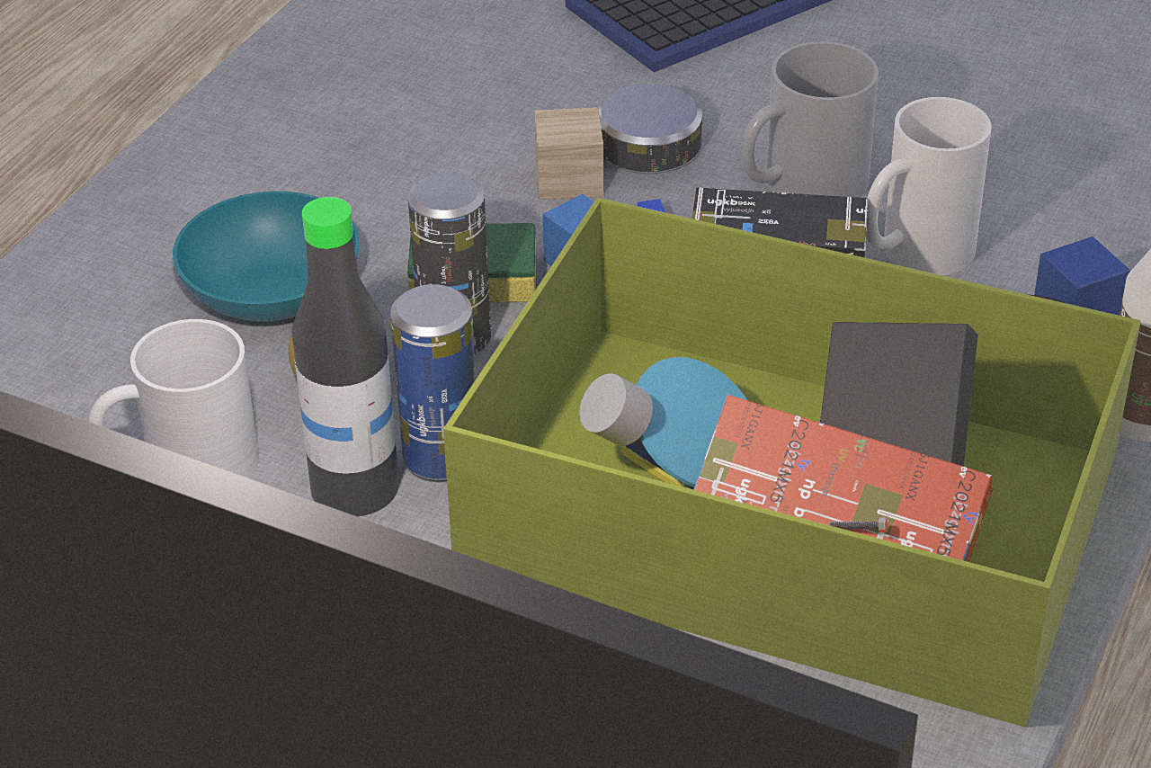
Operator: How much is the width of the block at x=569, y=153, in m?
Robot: 0.05
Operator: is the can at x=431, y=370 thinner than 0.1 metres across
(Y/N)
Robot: Y
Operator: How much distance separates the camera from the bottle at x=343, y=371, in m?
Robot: 1.45
